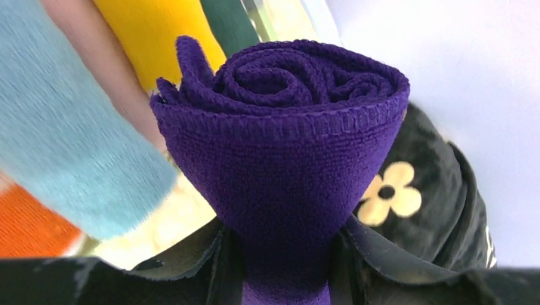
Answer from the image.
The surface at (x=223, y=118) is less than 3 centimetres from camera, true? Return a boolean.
false

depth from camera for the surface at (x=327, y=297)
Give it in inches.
5.0 inches

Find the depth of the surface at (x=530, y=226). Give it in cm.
68.0 centimetres

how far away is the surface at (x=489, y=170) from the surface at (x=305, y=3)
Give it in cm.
47.3 centimetres

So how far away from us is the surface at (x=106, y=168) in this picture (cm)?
16.9 centimetres

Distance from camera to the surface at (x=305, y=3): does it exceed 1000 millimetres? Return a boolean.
false

